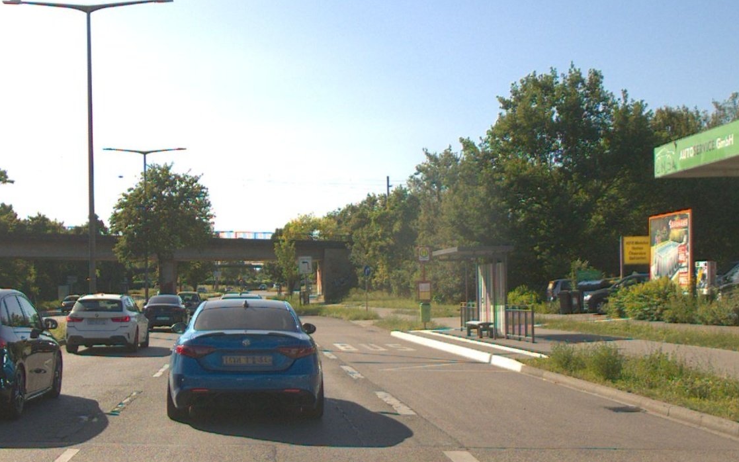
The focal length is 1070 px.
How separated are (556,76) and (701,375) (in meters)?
50.0

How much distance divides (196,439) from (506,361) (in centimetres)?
1322

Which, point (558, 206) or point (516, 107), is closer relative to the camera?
point (558, 206)

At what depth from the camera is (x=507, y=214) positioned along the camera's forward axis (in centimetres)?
6486

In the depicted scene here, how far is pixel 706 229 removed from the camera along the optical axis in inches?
2279

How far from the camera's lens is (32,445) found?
33.9 feet

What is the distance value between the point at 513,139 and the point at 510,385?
159 ft

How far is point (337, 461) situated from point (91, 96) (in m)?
32.7

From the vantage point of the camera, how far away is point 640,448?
11.0 meters

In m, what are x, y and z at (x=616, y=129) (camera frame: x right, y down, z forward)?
(14.58, -5.71, 65.46)

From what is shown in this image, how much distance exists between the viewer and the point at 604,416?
45.4 feet

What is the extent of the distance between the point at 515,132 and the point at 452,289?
11.5 m

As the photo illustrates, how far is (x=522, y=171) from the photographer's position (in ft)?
200

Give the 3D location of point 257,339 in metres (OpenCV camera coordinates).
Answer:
(-1.22, 1.14, 11.60)

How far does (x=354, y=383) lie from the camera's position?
18.4m

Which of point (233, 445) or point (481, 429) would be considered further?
point (481, 429)

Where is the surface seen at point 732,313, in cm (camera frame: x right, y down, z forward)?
(1065, 234, 3244)

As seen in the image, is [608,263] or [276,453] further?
[608,263]

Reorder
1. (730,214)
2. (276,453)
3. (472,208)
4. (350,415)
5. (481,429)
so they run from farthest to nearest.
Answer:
(472,208)
(730,214)
(350,415)
(481,429)
(276,453)

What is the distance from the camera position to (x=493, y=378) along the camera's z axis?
64.4 ft

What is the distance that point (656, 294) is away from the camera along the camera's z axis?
38234mm

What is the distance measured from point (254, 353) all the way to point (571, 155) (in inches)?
2002

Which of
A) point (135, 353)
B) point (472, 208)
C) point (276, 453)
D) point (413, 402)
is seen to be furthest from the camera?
point (472, 208)
